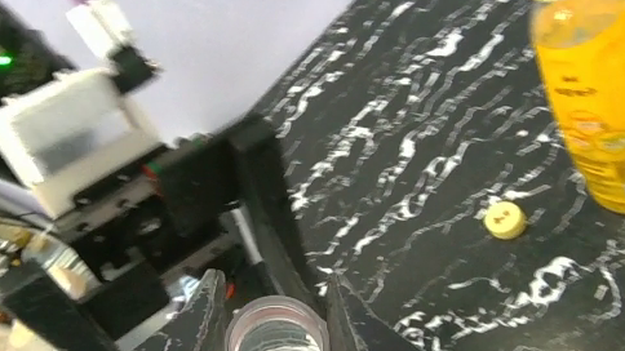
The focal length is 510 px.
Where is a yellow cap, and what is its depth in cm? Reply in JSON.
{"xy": [505, 218], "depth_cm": 42.4}
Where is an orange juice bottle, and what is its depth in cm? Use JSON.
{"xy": [619, 115], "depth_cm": 28.7}
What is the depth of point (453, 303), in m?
0.432
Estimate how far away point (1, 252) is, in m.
1.308
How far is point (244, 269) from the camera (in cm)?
30.8
